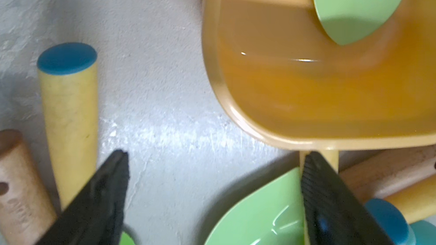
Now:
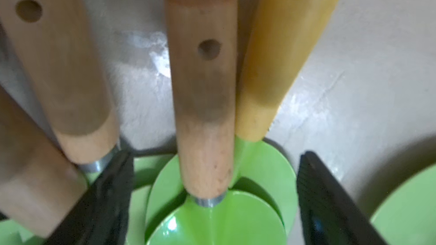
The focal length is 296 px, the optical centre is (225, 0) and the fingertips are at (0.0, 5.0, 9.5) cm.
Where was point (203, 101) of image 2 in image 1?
[8, 220]
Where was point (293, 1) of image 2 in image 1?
[54, 141]
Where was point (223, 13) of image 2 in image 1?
[3, 164]
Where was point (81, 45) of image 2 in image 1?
out of view
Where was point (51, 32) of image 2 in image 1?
out of view
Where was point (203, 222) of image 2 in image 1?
out of view
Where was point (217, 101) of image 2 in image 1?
[21, 217]
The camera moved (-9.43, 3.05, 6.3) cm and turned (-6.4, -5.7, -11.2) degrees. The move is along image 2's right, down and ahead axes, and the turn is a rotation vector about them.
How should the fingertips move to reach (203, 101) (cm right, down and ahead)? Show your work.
Same point in image 1: (8, 220)
Lens distortion: small
With the camera's turn undone = (8, 220) rotated by (6.4, 5.7, 11.2) degrees = (32, 124)
Shift in x = 32 - 203 = -171 px
Pixels from centre = 32 - 225 = -193 px
Depth = (focal length · move right - pixels from centre · move ahead) / shift = (296 · (-9.43) - (-193) · 6.3) / (-171) = (-2791.28 - (-1215.9)) / (-171) = -1575.38 / (-171) = 9.2 cm
Right of the camera ≈ -0.7 cm
Down from the camera ≈ 2.9 cm
From the fingertips = (right, down, depth) - fingertips = (-0.7, 2.9, 9.2) - (0.0, 5.0, 9.5) = (-0.7, -2.1, -0.3) cm
Between the fingers? no
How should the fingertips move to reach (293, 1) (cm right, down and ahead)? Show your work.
Same point in image 1: (54, 141)
Lens distortion: small
With the camera's turn undone = (54, 141) rotated by (6.4, 5.7, 11.2) degrees = (78, 67)
Shift in x = 78 - 293 = -215 px
Pixels from centre = 78 - 225 = -147 px
Depth = (focal length · move right - pixels from centre · move ahead) / shift = (296 · (-9.43) - (-147) · 6.3) / (-215) = (-2791.28 - (-926.1)) / (-215) = -1865.18 / (-215) = 8.7 cm
Right of the camera = (x - centre x) · depth / focal length = (293 - 225) · 8.7 / 296 = 2.0 cm
Down from the camera = (y - centre y) · depth / focal length = (1 - 0) · 8.7 / 296 = 0.0 cm
From the fingertips = (right, down, depth) - fingertips = (2.0, 0.0, 8.7) - (0.0, 5.0, 9.5) = (2.0, -5.0, -0.8) cm
Between the fingers? no
